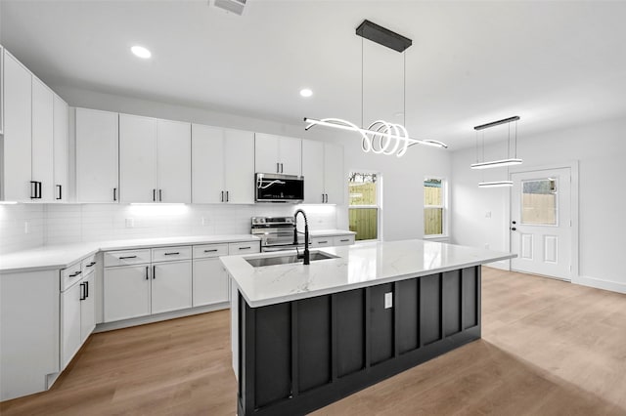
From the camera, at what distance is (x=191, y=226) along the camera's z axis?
3893mm

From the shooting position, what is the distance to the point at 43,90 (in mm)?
2492

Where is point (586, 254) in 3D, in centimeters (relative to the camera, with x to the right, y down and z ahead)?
(457, 78, 463)

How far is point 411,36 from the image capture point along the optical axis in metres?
2.24

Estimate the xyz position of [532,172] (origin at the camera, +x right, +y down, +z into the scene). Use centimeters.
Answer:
(420, -68, 530)

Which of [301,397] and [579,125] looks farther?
[579,125]

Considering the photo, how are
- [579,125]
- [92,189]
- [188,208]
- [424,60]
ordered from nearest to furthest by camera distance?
1. [424,60]
2. [92,189]
3. [188,208]
4. [579,125]

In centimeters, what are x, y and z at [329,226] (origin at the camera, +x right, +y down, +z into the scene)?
(29, 32, 495)

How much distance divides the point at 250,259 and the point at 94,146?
2.35m

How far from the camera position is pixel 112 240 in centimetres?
342

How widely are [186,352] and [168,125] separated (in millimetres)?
2615

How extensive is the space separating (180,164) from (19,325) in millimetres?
2129

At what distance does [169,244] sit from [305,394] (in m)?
2.27

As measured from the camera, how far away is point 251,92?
3.34m

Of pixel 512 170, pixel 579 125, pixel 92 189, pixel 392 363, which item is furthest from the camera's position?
pixel 512 170

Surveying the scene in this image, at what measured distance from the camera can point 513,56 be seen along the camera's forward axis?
2.54m

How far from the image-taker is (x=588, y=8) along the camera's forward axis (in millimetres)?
1912

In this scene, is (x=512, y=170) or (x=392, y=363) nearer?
(x=392, y=363)

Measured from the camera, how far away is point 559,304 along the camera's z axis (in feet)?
12.4

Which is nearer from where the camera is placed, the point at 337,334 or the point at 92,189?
the point at 337,334

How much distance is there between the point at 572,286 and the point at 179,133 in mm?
6509

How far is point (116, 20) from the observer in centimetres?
205

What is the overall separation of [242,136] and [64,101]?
74.7 inches
